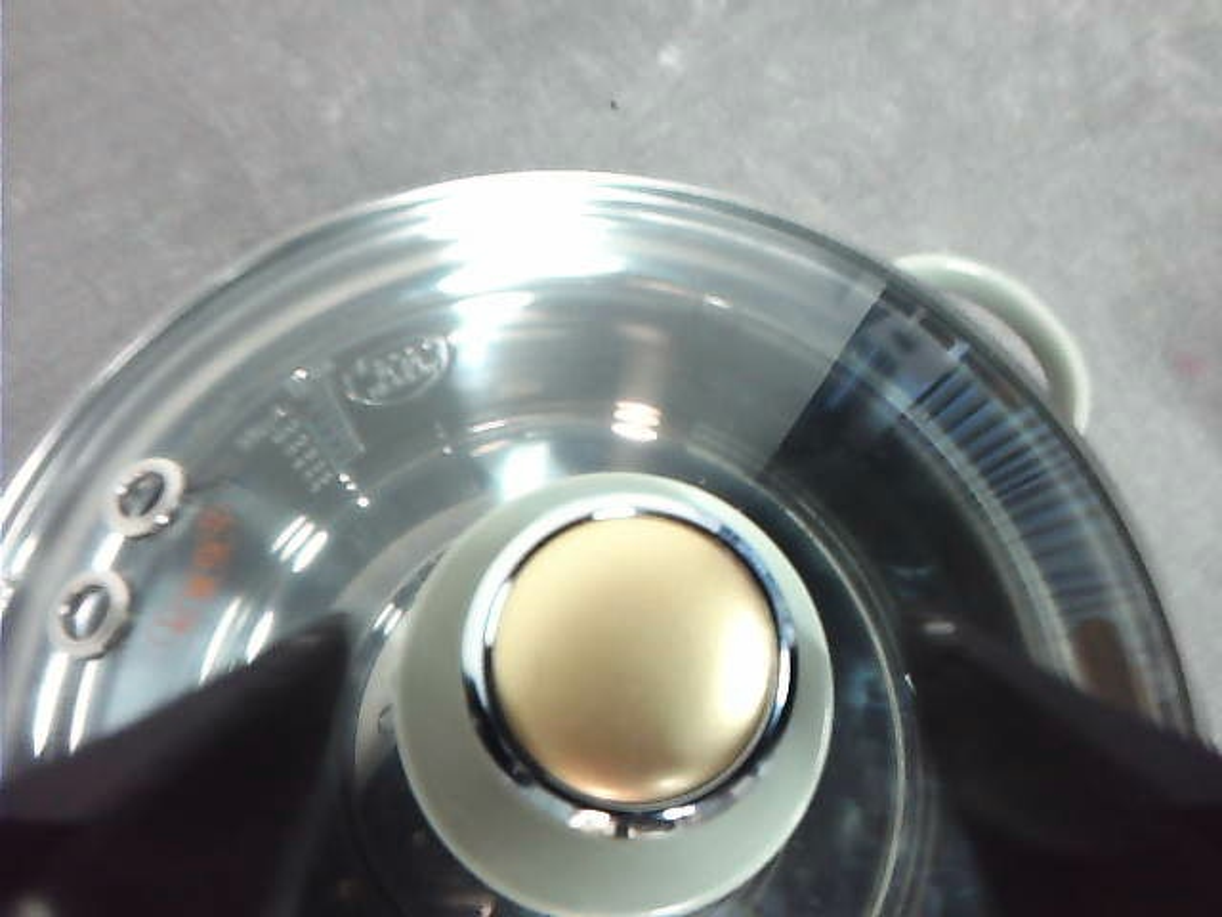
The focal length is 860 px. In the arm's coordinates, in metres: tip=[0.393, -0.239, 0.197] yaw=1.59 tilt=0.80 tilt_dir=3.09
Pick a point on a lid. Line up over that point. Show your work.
Lid: pixel (503, 415)
Where the gripper would land: (624, 634)
Offset right in the image ≈ -0.027 m
Offset up in the image ≈ 0.072 m
Image right, in the arm's axes = (cos(yaw), sin(yaw)) = (cos(1.59), sin(1.59)) = (-0.019, 1.000)
Image up, in the arm's axes = (-sin(yaw), cos(yaw)) = (-1.000, -0.019)
Move = offset right * image right + offset up * image up = -0.027 * (-0.019, 1.000) + 0.072 * (-1.000, -0.019) = (-0.071, -0.028) m
Goal = tip + move = (0.393, -0.239) + (-0.071, -0.028) = (0.322, -0.267) m
Distance to move = sqrt((-0.071)^2 + (-0.028)^2) = 0.076 m
Already lined up (within 0.02 m)? 0.076 >= 0.02, so no
